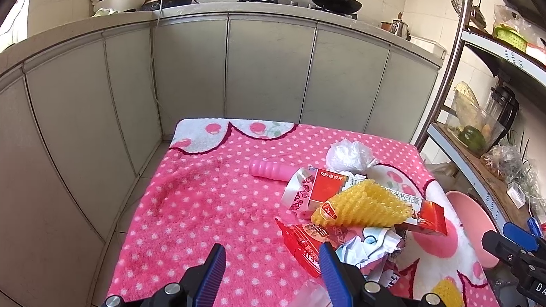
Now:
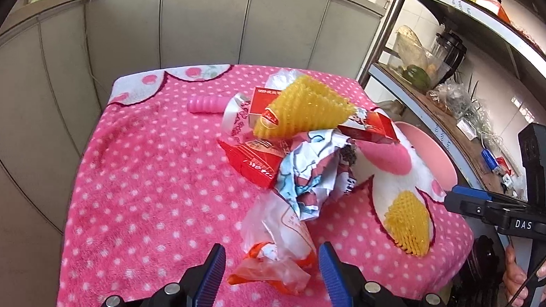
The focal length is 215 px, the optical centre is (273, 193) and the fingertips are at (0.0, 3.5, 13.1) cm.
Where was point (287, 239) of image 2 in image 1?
out of view
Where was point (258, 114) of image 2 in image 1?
[318, 202]
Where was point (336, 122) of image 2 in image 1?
[391, 223]
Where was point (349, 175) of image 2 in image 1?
[394, 271]
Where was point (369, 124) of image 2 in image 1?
[422, 217]
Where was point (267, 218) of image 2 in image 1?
out of view
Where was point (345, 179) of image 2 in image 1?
[389, 276]
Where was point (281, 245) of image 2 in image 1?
out of view
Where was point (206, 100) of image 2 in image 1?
[269, 166]
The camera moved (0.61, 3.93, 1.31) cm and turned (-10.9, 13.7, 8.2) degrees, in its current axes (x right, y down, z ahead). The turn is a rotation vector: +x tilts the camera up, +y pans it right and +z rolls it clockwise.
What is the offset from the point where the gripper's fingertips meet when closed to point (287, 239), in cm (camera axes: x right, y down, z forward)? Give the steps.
Match in image 1: out of view, so can't triangulate
Estimated depth ≈ 14.4 cm
Right of the camera = (x − centre x) × depth / focal length = (287 − 273) × 14.4 / 215 = 0.9 cm
Down from the camera = (y − centre y) × depth / focal length = (239 − 193) × 14.4 / 215 = 3.1 cm
From the fingertips = (right, down, depth) − fingertips = (0.9, 3.1, 14.4) − (0.0, 3.5, 13.1) = (0.9, -0.4, 1.3) cm
Would the fingertips close on that exact spot? maybe
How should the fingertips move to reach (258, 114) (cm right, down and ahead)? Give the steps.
Match in image 1: (318, 202)
Lens distortion: too large to triangulate
Estimated depth ≈ 18.5 cm
Right of the camera ≈ -1.4 cm
Down from the camera ≈ -7.2 cm
From the fingertips = (right, down, depth) − fingertips = (-1.4, -7.2, 18.5) − (0.0, 3.5, 13.1) = (-1.4, -10.7, 5.4) cm
Would the fingertips close on that exact spot? no
